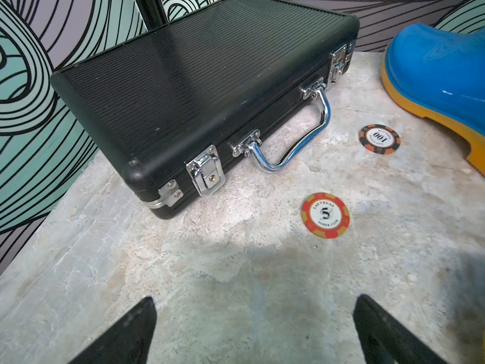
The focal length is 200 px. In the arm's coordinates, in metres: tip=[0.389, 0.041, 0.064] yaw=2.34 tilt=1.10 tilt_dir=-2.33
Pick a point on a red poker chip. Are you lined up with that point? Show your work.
Red poker chip: pixel (325, 214)
Spot straight below the gripper: (262, 315)
Offset right in the picture ≈ 0.058 m
Offset up in the picture ≈ 0.070 m
Picture right, in the arm's axes = (cos(yaw), sin(yaw)) = (cos(2.34), sin(2.34)) = (-0.696, 0.718)
Picture up, in the arm's axes = (-sin(yaw), cos(yaw)) = (-0.718, -0.696)
Move = offset right × picture right + offset up × picture up = 0.058 × (-0.696, 0.718) + 0.070 × (-0.718, -0.696) = (-0.091, -0.007) m
Goal = tip + move = (0.389, 0.041) + (-0.091, -0.007) = (0.298, 0.034) m
Length of the move = √((-0.091)² + (-0.007)²) = 0.091 m
Lined up (within 0.02 m)? 0.091 ≥ 0.02, so no
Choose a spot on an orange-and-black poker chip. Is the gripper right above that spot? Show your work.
Orange-and-black poker chip: pixel (379, 139)
Spot straight below the gripper: (262, 315)
Offset right in the picture ≈ 0.132 m
Offset up in the picture ≈ 0.152 m
Picture right, in the arm's axes = (cos(yaw), sin(yaw)) = (cos(2.34), sin(2.34)) = (-0.696, 0.718)
Picture up, in the arm's axes = (-sin(yaw), cos(yaw)) = (-0.718, -0.696)
Move = offset right × picture right + offset up × picture up = 0.132 × (-0.696, 0.718) + 0.152 × (-0.718, -0.696) = (-0.201, -0.011) m
Goal = tip + move = (0.389, 0.041) + (-0.201, -0.011) = (0.188, 0.030) m
Length of the move = √((-0.201)² + (-0.011)²) = 0.201 m
Lined up (within 0.02 m)? 0.201 ≥ 0.02, so no
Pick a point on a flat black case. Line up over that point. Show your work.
Flat black case: pixel (188, 79)
Spot straight below the gripper: (262, 315)
Offset right in the picture ≈ -0.060 m
Offset up in the picture ≈ 0.174 m
Picture right, in the arm's axes = (cos(yaw), sin(yaw)) = (cos(2.34), sin(2.34)) = (-0.696, 0.718)
Picture up, in the arm's axes = (-sin(yaw), cos(yaw)) = (-0.718, -0.696)
Move = offset right × picture right + offset up × picture up = -0.060 × (-0.696, 0.718) + 0.174 × (-0.718, -0.696) = (-0.083, -0.164) m
Goal = tip + move = (0.389, 0.041) + (-0.083, -0.164) = (0.306, -0.123) m
Length of the move = √((-0.083)² + (-0.164)²) = 0.184 m
Lined up to begin with (within 0.02 m)? 0.184 ≥ 0.02, so no
